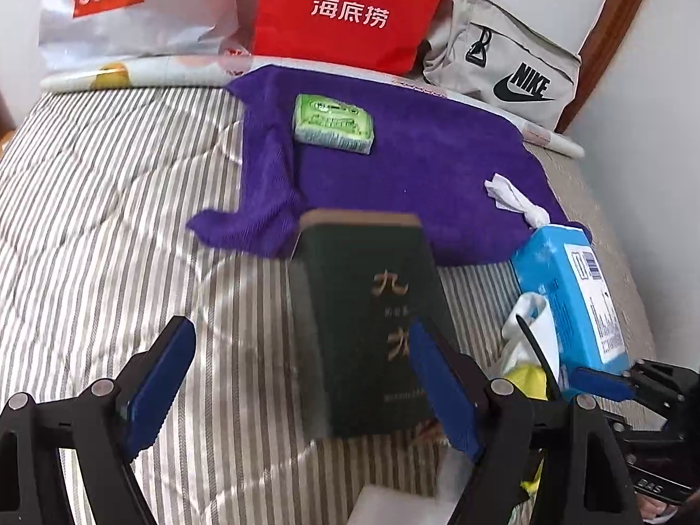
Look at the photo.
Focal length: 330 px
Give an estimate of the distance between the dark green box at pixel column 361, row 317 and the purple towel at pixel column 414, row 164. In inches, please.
8.7
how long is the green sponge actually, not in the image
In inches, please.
3.0
